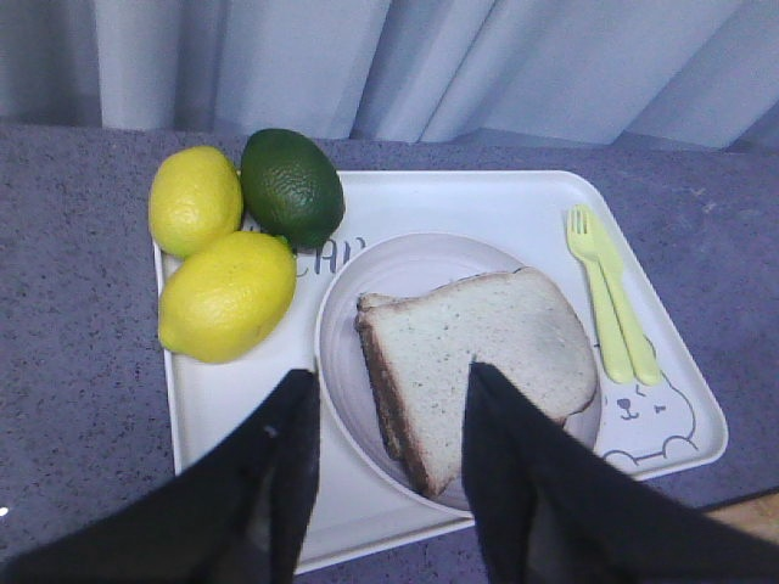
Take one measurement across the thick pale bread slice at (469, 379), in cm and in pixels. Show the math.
Real span ≈ 14.1 cm
Opposite edges: (376, 401), (591, 351)
Span in pixels = √((591 - 376)² + (401 - 351)²) = 221 px
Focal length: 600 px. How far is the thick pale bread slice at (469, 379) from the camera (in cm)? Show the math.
Distance from the camera = focal length × real span / span in pixels = 600 × 14.1 / 221 = 38.3 cm
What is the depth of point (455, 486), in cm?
34.0
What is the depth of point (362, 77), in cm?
42.7
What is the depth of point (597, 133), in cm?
58.4
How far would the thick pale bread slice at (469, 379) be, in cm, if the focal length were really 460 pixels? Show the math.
Distance from the camera = focal length × real span / span in pixels = 460 × 14.1 / 221 = 29.3 cm
